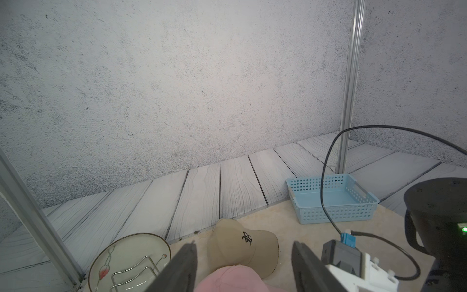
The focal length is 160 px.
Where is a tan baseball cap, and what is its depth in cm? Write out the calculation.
Position in the image: (237, 245)
Endpoints: (207, 243), (278, 253)
Span in the image = √((278 − 207)² + (253 − 243)²) = 72 px
Physical span ≈ 22.7 cm
Depth = focal length × physical span ÷ span in the image = 160 × 22.7 ÷ 72 = 50.4 cm
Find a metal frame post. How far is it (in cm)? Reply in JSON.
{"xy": [352, 47], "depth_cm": 67.9}
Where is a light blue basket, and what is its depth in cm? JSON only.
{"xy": [344, 194], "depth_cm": 72.0}
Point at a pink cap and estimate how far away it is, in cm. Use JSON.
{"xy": [236, 278], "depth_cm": 37.3}
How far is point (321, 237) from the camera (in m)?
0.560
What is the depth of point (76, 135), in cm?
50.5
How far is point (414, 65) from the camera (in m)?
0.557
